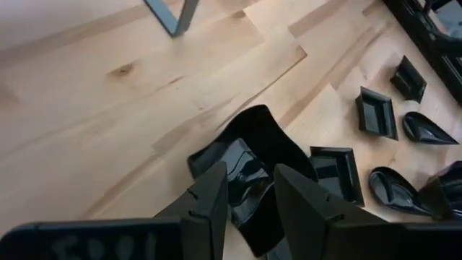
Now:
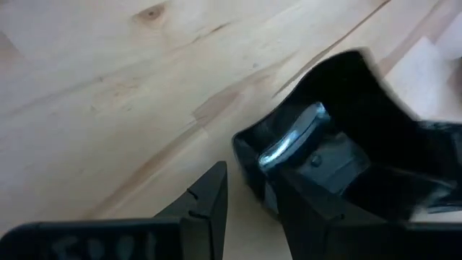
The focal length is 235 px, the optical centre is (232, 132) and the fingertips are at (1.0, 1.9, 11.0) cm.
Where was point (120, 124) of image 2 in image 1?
[98, 155]
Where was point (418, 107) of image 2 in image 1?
[322, 136]
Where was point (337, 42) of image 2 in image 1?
[263, 90]
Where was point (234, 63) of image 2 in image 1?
[186, 107]
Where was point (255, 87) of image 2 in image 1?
[201, 124]
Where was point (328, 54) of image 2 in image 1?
[255, 100]
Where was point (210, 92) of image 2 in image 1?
[166, 129]
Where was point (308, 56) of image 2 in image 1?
[240, 101]
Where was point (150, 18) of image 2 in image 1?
[122, 74]
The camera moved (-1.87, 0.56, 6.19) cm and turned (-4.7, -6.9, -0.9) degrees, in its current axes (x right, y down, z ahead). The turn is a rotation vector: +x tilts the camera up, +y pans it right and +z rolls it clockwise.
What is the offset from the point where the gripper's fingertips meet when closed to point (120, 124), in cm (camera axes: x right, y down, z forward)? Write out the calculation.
Same point in image 1: (98, 155)
Lens distortion: small, but the parallax is too slight for a reliable depth
Estimated depth ≈ 13.6 cm
Right of the camera = (x − centre x) × depth ÷ focal length = (120 − 232) × 13.6 ÷ 235 = -6.5 cm
Down from the camera = (y − centre y) × depth ÷ focal length = (124 − 132) × 13.6 ÷ 235 = -0.5 cm
Offset = (right, down, depth) − fingertips = (-6.5, -0.5, 13.6) − (1.0, 1.9, 11.0) = (-7.5, -2.4, 2.6) cm
Between the fingers? no
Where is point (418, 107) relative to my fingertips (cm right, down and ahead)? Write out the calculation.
Same point in image 1: (322, 136)
Lens distortion: small
With the camera's turn undone = (322, 136) rotated by (4.7, 6.9, 0.9) degrees = (356, 118)
Disparity in x = 356 − 418 = -62 px
Pixels from centre = 356 − 232 = 124 px
Depth = (focal length × move right − pixels from centre × move ahead) ÷ disparity = (235 × (-1.87) − 124 × 6.19) ÷ (-62) = (-439.45 − 767.56) ÷ (-62) = -1207.01 ÷ (-62) = 19.5 cm
Right of the camera ≈ 15.6 cm
Down from the camera ≈ -2.1 cm
Offset = (right, down, depth) − fingertips = (15.6, -2.1, 19.5) − (1.0, 1.9, 11.0) = (14.6, -4.0, 8.5) cm
Between the fingers? no
